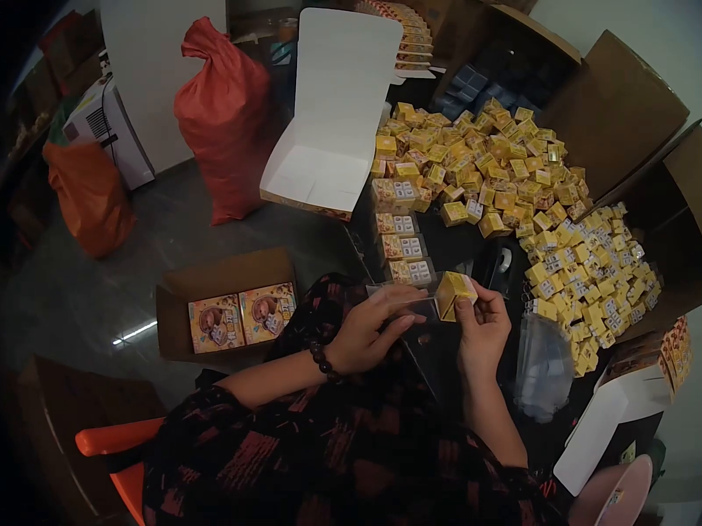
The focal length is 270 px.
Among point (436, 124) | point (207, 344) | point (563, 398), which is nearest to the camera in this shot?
point (563, 398)

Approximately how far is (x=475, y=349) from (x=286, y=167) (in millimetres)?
542

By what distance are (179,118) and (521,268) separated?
1121 mm

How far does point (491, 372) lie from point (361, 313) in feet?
0.61

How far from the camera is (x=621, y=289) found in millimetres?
421

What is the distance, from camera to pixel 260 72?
0.69 m

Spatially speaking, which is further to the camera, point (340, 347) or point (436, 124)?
point (436, 124)

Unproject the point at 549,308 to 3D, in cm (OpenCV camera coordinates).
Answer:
(44.8, 10.8, 48.9)

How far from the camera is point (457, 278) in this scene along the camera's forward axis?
1.072ft

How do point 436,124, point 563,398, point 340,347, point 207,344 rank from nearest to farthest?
point 340,347
point 563,398
point 436,124
point 207,344

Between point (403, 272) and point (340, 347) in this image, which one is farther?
point (403, 272)

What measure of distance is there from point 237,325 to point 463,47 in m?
1.20

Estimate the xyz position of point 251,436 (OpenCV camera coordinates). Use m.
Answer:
(-0.097, 0.156, 0.197)

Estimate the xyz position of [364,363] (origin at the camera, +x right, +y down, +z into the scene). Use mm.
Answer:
(14, 121, 309)

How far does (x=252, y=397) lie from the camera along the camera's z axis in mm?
316

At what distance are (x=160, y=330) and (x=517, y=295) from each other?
93.5cm

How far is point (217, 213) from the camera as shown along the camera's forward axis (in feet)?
3.81

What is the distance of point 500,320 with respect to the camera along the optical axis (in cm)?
29.9

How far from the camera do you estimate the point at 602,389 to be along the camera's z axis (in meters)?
0.41

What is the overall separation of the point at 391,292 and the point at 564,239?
0.52 m

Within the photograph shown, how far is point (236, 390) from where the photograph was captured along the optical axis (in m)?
0.33

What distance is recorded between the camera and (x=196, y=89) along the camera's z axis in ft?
2.09
